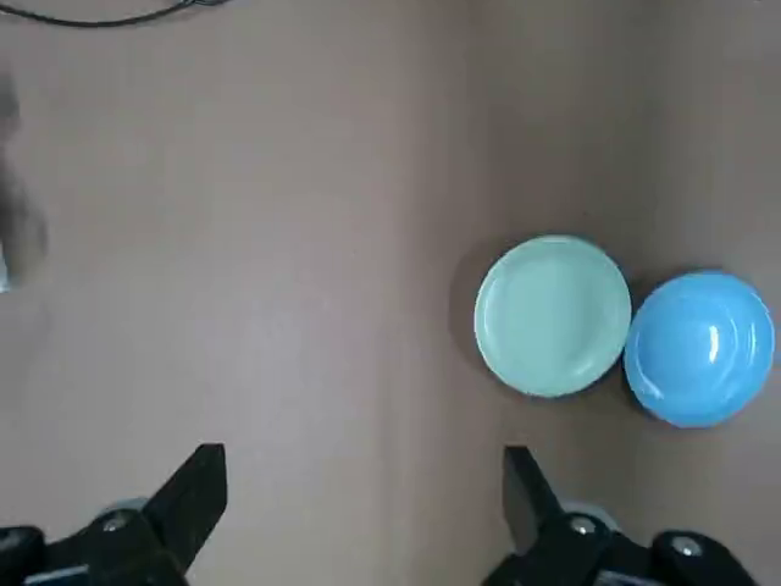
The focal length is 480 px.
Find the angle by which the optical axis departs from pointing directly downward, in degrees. About 6°.
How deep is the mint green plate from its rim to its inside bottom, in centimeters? About 1.4 cm.
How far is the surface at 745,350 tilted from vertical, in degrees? About 72°.
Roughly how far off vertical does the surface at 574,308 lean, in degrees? About 88°.
